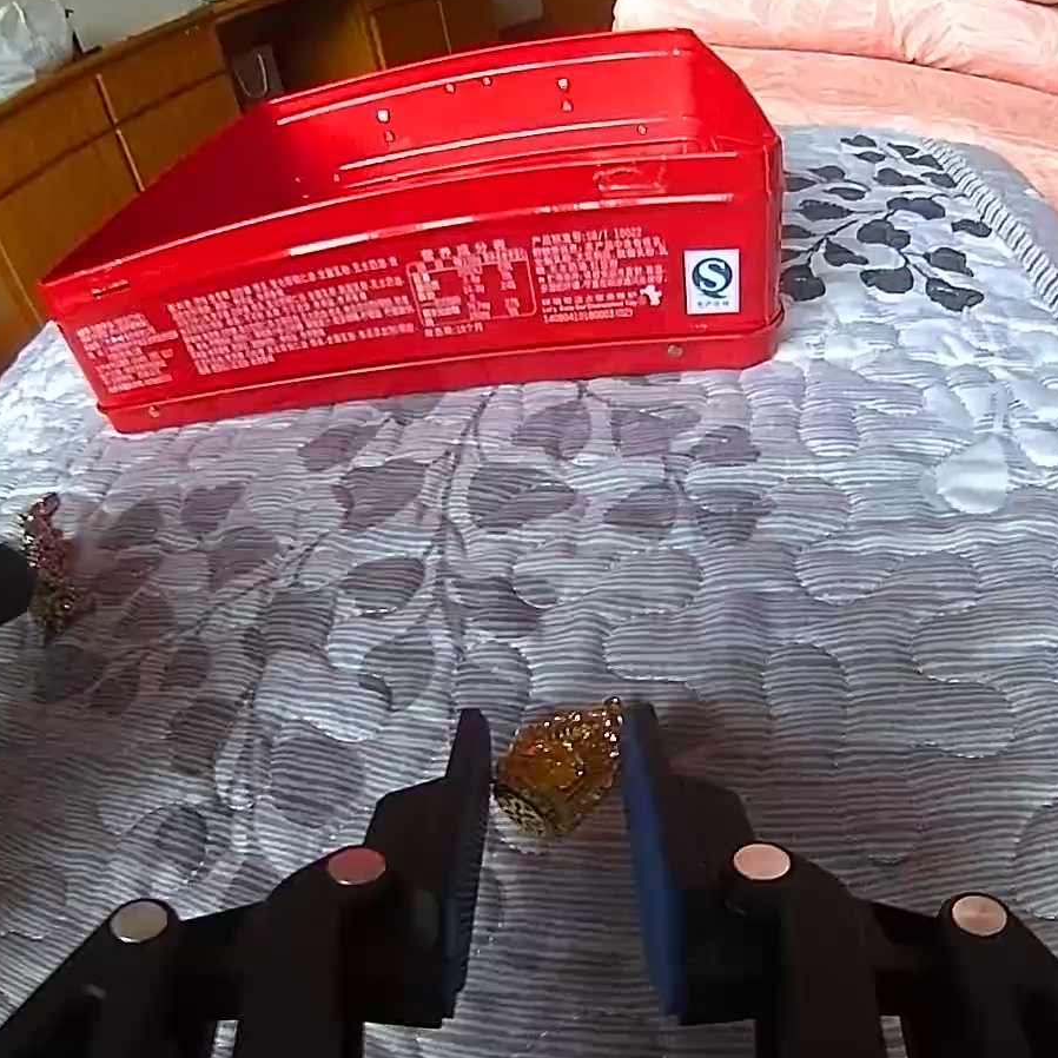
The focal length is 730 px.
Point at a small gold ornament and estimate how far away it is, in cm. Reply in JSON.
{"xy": [550, 789], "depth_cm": 11.9}
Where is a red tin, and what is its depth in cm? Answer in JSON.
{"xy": [438, 295], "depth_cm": 19.5}
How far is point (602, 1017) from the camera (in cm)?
10.1
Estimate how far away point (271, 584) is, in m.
0.18
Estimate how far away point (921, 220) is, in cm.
26.4
